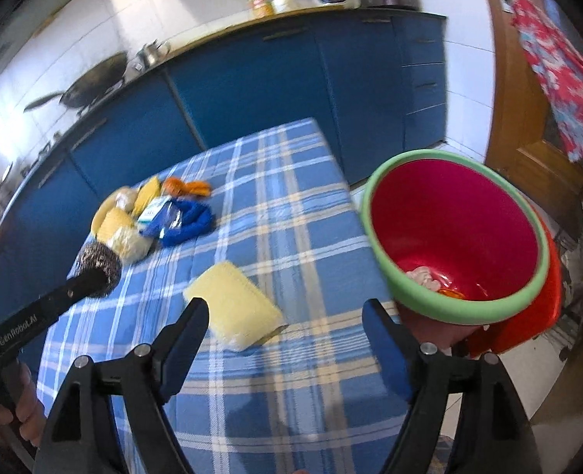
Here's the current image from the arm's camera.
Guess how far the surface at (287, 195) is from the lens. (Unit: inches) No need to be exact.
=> 11 inches
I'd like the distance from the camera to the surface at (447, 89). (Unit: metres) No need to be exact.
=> 0.89 metres
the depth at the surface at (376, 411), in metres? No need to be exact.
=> 0.11 metres
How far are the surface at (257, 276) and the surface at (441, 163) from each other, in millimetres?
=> 297 millimetres
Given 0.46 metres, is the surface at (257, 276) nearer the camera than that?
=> yes
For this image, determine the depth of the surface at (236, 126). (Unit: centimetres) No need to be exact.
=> 66 centimetres
